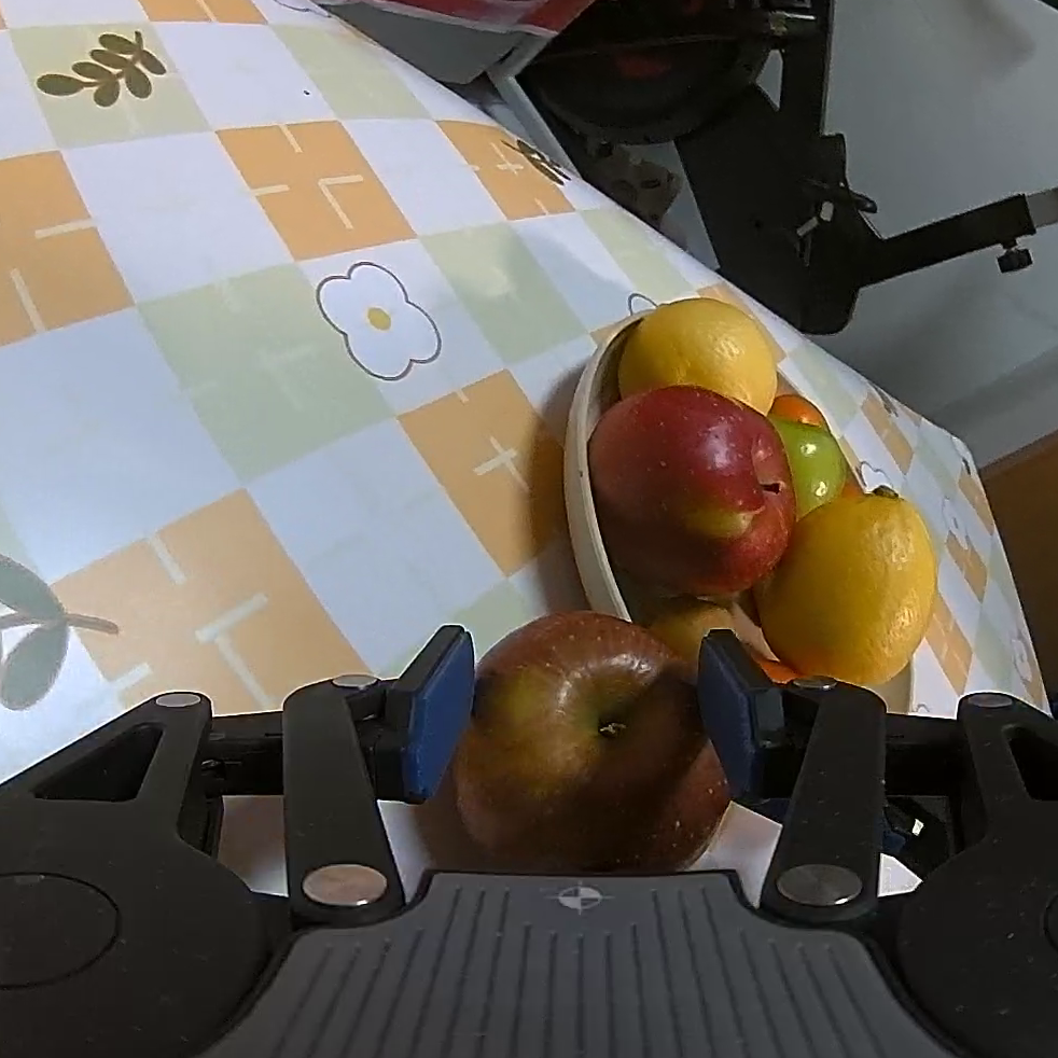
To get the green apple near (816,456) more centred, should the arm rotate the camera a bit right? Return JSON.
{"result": "yes"}
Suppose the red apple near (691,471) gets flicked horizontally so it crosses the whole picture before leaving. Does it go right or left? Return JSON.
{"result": "left"}
